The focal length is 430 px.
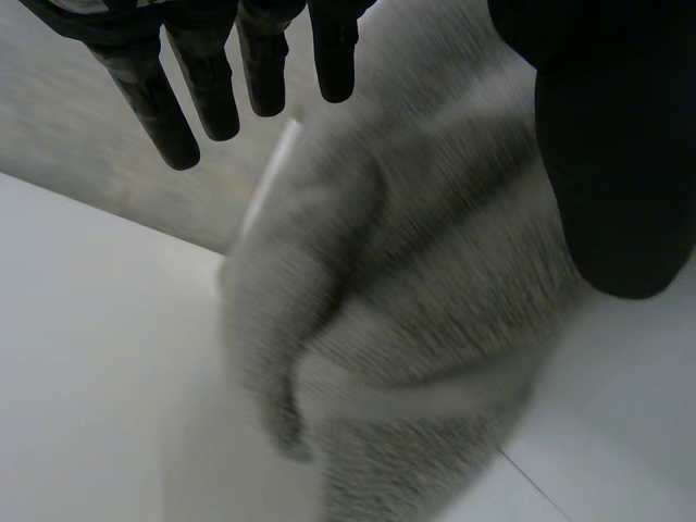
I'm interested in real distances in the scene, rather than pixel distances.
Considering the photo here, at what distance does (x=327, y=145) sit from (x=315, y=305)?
0.098 m

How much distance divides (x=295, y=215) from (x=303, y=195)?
19mm

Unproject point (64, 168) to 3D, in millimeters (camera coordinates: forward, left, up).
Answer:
(452, 304, 103)

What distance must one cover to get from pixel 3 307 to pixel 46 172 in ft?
0.775

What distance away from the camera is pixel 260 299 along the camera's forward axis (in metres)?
0.195

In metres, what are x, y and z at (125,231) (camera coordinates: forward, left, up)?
(0.455, 0.239, 0.036)

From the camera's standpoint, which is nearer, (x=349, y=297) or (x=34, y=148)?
(x=349, y=297)

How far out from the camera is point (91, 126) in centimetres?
44.9

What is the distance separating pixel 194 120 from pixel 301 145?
284 mm

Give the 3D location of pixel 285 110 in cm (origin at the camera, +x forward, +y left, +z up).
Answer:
(51.6, 7.7, 18.7)

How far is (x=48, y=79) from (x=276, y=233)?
1.230 feet

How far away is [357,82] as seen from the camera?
0.225 meters

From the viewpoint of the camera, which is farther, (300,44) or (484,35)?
(300,44)

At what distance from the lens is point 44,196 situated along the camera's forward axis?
0.430 meters

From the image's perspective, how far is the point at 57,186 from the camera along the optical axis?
456 mm

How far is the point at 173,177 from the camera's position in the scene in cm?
49.6

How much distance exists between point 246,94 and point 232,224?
0.157m

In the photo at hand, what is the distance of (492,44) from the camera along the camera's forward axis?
186mm

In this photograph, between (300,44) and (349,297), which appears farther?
(300,44)

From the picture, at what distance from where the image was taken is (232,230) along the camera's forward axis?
54.1cm

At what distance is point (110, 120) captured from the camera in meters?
0.454
